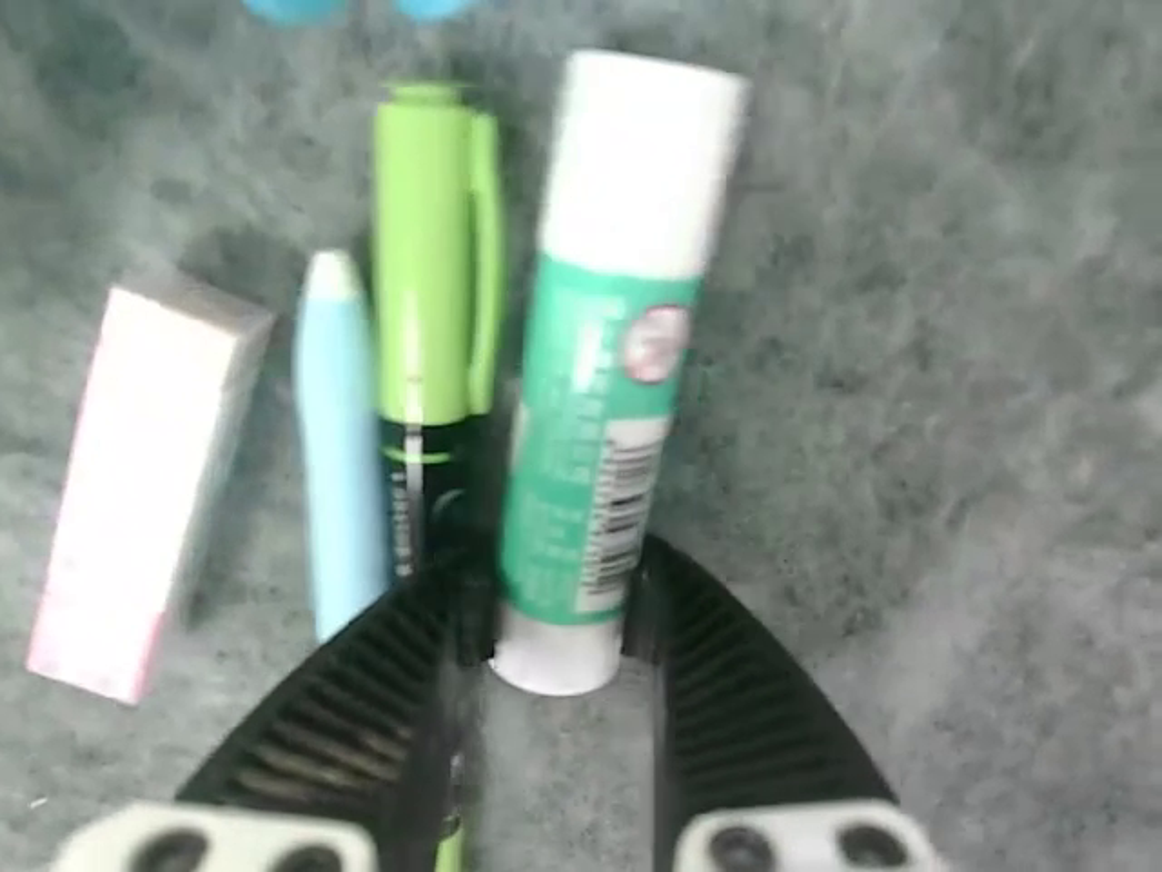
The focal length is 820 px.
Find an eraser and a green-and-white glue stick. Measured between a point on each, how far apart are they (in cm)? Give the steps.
Eraser: pixel (137, 493), depth ≈ 10.8 cm
Green-and-white glue stick: pixel (609, 382), depth ≈ 10.2 cm
Offset across the image ≈ 6.3 cm
Depth offset = 10.8 - 10.2 = 0.6 cm
Total distance = √(offset across the image² + depth offset²) = √(6.3² + 0.6²) = 6.3 cm
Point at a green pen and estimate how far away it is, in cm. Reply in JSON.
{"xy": [431, 273], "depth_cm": 10.2}
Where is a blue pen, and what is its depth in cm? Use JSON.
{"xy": [340, 456], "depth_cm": 11.1}
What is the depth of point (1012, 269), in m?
0.109
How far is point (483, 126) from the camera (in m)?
0.097
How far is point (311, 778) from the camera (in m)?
0.082
